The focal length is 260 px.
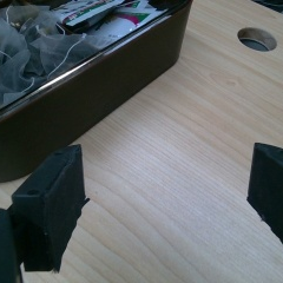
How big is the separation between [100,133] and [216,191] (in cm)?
10.5

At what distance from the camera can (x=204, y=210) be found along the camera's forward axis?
0.19m

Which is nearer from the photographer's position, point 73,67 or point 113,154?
point 73,67

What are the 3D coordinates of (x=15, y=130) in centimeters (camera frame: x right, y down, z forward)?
(-7.6, -0.7, 15.5)

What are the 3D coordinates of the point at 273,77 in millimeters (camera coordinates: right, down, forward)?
(146, -71, 279)

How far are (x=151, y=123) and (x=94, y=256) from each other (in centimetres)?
11.8

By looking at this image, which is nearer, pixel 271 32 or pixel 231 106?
pixel 231 106

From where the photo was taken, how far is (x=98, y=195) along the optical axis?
0.19 m

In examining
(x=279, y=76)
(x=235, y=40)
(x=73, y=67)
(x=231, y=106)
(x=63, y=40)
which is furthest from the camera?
(x=235, y=40)

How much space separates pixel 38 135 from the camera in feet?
0.57

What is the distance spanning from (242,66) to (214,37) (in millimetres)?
57

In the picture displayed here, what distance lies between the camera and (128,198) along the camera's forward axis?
188mm

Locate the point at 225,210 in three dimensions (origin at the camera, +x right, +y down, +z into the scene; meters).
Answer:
(0.063, 0.051, 0.189)

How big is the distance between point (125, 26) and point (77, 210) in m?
0.19

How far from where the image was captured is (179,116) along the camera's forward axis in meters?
0.24

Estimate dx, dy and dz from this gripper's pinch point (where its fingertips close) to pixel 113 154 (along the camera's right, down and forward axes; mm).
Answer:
(-32, 4, 96)

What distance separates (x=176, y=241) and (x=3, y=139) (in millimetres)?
129

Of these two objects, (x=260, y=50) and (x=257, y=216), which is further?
(x=260, y=50)

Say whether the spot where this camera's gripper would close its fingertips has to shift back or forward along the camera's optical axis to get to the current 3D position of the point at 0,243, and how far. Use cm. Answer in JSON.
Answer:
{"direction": "back", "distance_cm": 5.8}

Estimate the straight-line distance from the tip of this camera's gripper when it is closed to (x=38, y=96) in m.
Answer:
0.09

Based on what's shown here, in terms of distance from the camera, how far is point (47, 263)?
0.225ft

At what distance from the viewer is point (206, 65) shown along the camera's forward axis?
0.921 feet

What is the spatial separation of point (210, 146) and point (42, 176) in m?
0.17

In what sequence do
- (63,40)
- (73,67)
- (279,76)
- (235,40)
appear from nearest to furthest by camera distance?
1. (73,67)
2. (63,40)
3. (279,76)
4. (235,40)

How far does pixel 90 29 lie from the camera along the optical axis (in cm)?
23.8

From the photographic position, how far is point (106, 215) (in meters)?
0.18

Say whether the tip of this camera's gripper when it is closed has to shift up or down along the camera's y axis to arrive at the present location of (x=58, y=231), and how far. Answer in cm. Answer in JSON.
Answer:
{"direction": "down", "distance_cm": 1.9}
